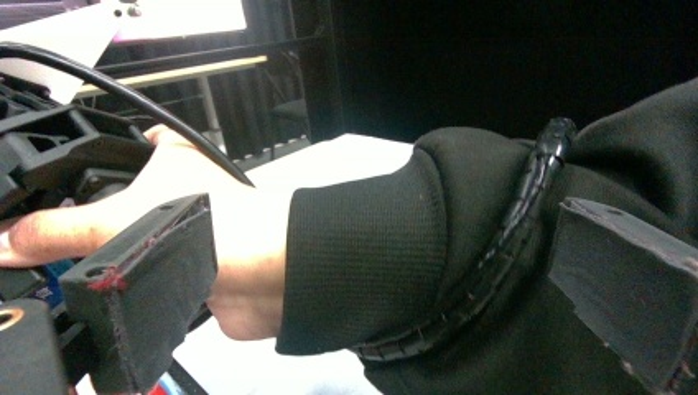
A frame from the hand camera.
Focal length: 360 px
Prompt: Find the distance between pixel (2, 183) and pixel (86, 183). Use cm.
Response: 2.6 centimetres

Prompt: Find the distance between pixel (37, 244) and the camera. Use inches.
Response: 5.4 inches

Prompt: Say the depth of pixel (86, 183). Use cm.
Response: 15.7 centimetres

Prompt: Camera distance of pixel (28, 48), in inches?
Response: 6.3 inches

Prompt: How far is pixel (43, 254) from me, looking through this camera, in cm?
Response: 14.0 centimetres

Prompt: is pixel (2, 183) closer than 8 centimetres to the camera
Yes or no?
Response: no

